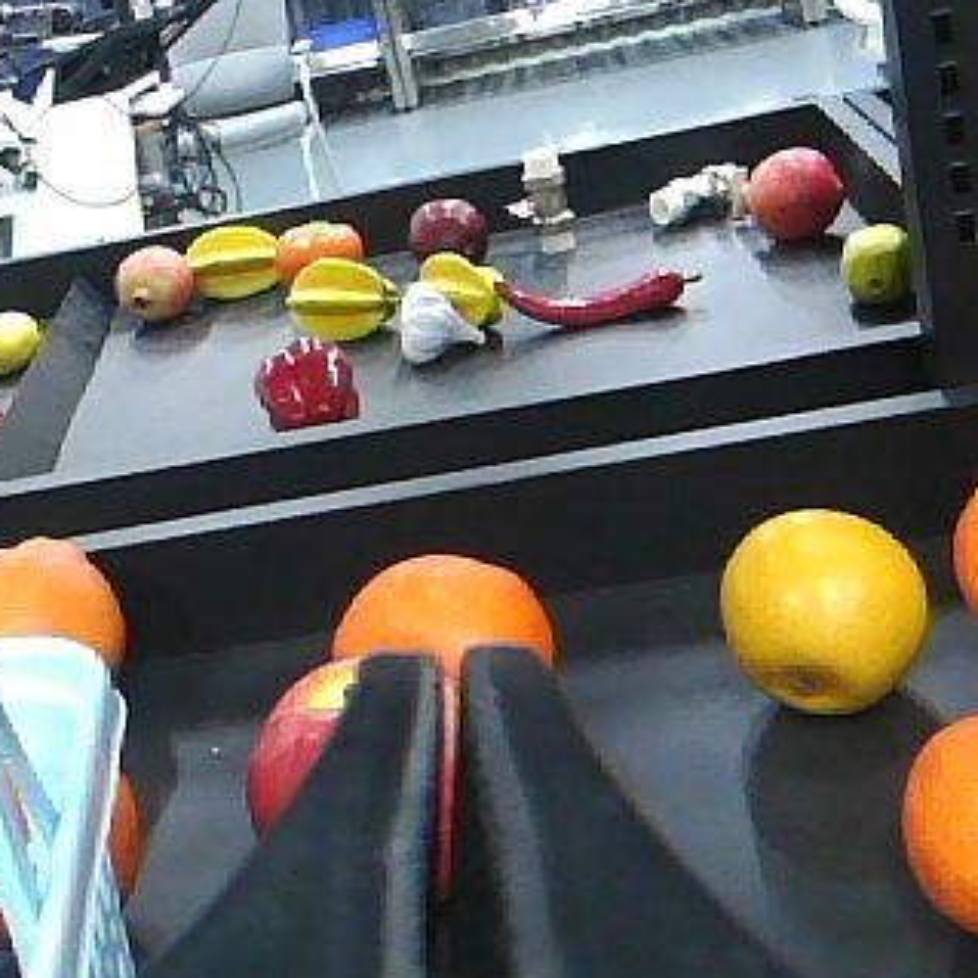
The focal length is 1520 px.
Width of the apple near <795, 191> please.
That'd be about 7.7 cm.

